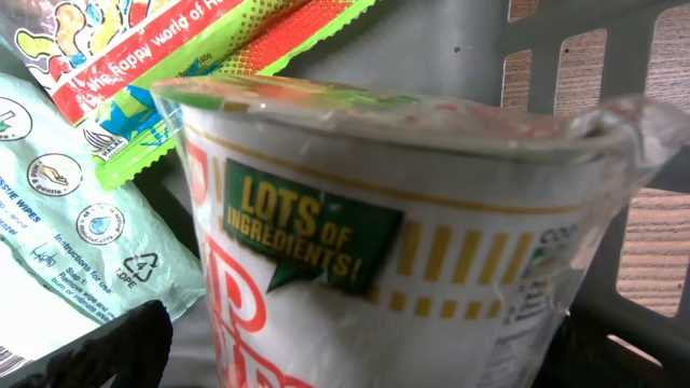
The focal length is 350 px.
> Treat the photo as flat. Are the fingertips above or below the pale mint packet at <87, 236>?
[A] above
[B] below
[B]
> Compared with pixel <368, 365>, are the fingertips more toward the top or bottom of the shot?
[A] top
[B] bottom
[A]
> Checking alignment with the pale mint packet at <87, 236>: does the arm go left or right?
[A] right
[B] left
[B]
